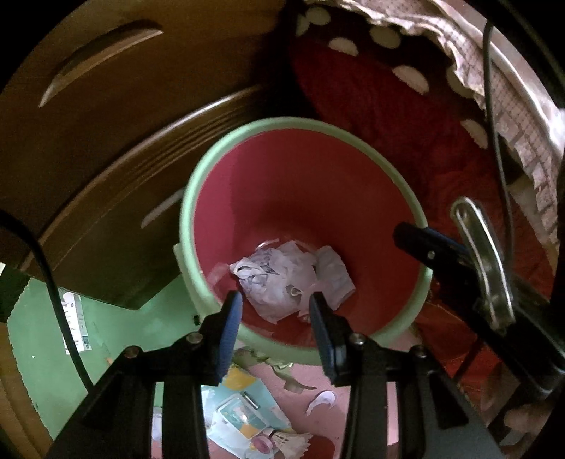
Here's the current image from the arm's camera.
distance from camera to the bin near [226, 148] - 21.6 centimetres
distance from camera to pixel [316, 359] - 13.3 centimetres
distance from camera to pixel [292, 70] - 22.3 centimetres
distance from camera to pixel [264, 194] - 30.4 centimetres
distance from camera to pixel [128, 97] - 12.1 centimetres
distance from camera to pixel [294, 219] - 35.2 centimetres
